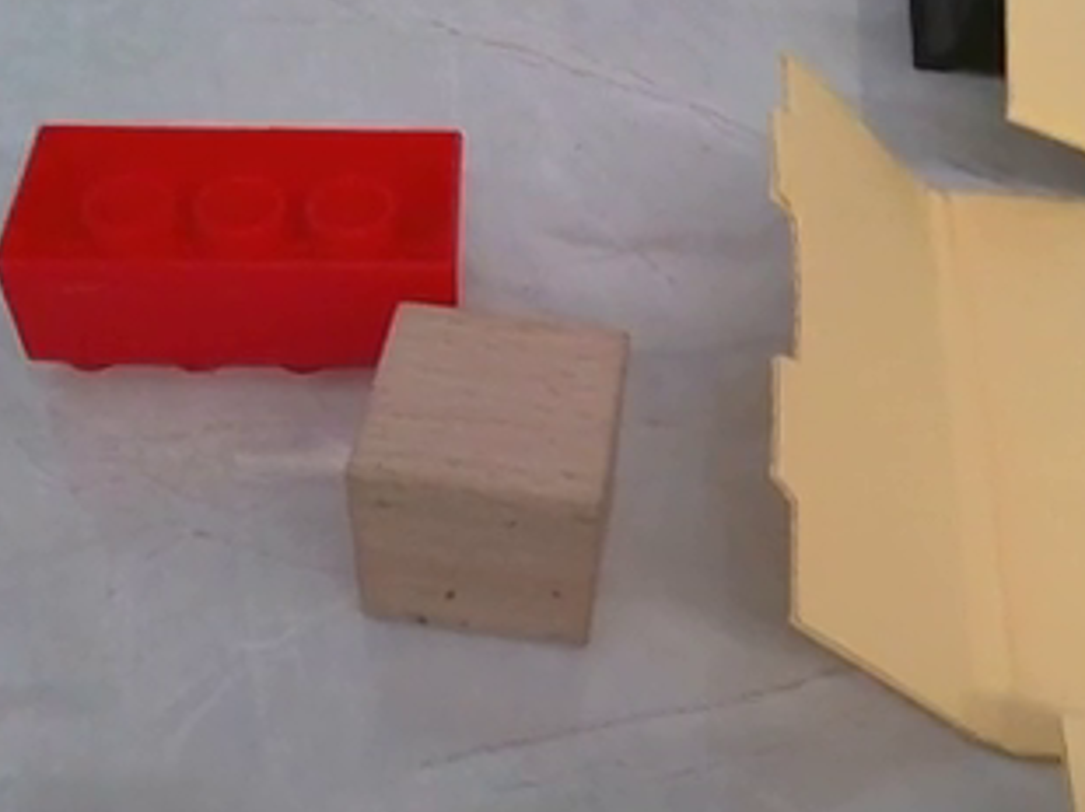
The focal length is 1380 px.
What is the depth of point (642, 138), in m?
0.246
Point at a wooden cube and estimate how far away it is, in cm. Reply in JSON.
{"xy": [488, 470], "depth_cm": 15.9}
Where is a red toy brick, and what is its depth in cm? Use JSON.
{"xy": [229, 243], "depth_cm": 19.0}
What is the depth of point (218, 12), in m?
0.266
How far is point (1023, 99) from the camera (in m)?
0.213
